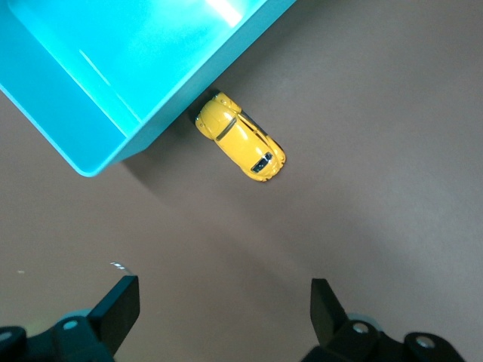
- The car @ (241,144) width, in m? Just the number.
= 0.044
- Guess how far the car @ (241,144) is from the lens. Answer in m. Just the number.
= 0.301
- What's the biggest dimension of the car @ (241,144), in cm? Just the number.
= 10.6
